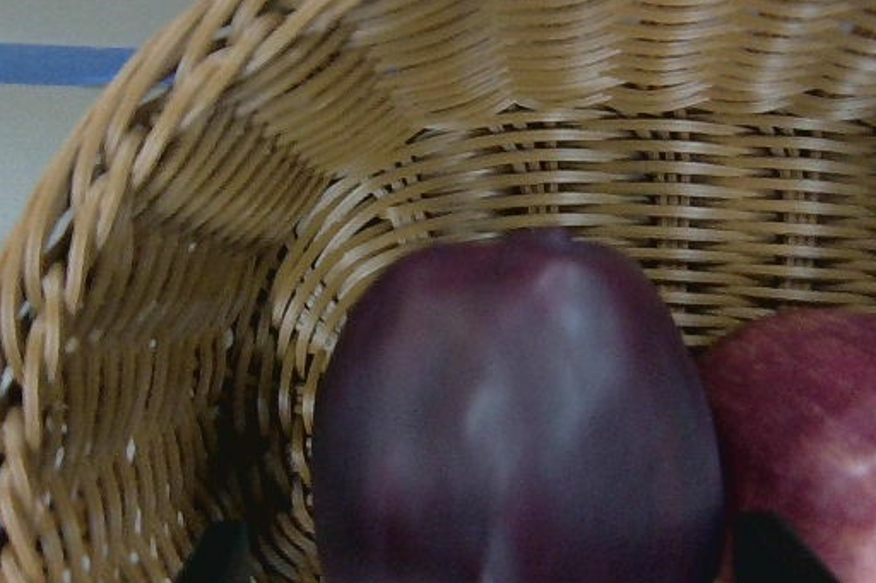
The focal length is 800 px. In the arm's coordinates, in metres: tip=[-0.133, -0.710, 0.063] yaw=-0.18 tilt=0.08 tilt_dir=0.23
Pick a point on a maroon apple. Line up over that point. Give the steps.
Maroon apple: at (519, 436)
Going straight down, the gripper lands at: (486, 534)
Error right in the image: about 0.003 m
Error up in the image: about 0.027 m
Image right, in the arm's axes = (cos(yaw), sin(yaw)) = (cos(-0.18), sin(-0.18)) = (0.984, -0.179)
Image up, in the arm's axes = (-sin(yaw), cos(yaw)) = (0.179, 0.984)
Move = error right * image right + error up * image up = 0.003 * (0.984, -0.179) + 0.027 * (0.179, 0.984) = (0.008, 0.026) m
Goal = tip + move = (-0.133, -0.710) + (0.008, 0.026) = (-0.125, -0.684) m
Distance to move = sqrt(0.008^2 + 0.026^2) = 0.027 m
Lined up already (within 0.02 m)? 0.027 >= 0.02, so no
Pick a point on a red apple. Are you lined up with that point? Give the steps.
Red apple: at (852, 453)
Going straight down, the gripper lands at: (486, 534)
Error right in the image: about 0.067 m
Error up in the image: about 0.019 m
Image right, in the arm's axes = (cos(yaw), sin(yaw)) = (cos(-0.18), sin(-0.18)) = (0.984, -0.179)
Image up, in the arm's axes = (-sin(yaw), cos(yaw)) = (0.179, 0.984)
Move = error right * image right + error up * image up = 0.067 * (0.984, -0.179) + 0.019 * (0.179, 0.984) = (0.069, 0.007) m
Goal = tip + move = (-0.133, -0.710) + (0.069, 0.007) = (-0.064, -0.703) m
Distance to move = sqrt(0.069^2 + 0.007^2) = 0.069 m
Lined up (within 0.02 m)? 0.069 >= 0.02, so no
